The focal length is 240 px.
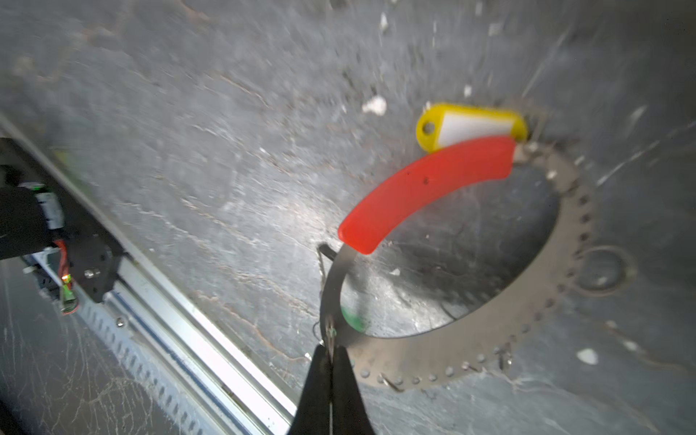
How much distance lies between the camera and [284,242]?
0.17 metres

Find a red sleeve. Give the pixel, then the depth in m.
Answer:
[425, 189], 0.100 m

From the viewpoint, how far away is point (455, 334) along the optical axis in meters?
0.13

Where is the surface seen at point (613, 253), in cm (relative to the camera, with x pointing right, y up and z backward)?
(12.8, -1.5, -11.1)

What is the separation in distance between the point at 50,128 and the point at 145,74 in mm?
150

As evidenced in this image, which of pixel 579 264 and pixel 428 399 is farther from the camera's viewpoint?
pixel 428 399

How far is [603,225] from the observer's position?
0.11 meters

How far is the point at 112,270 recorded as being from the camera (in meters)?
0.24

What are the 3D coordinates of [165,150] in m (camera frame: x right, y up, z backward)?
(-0.134, 0.051, -0.195)

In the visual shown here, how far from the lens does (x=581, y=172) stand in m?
0.11

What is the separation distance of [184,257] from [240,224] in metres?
0.07

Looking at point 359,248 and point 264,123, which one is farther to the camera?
point 264,123

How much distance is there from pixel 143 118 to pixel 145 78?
0.03m

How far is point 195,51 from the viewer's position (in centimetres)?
17.1

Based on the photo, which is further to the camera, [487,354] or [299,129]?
[299,129]

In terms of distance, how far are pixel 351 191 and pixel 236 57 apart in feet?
0.37

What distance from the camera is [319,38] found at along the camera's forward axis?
5.52 inches

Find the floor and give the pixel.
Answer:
(189, 112)

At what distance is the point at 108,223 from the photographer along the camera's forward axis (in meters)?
0.24

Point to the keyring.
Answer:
(580,241)
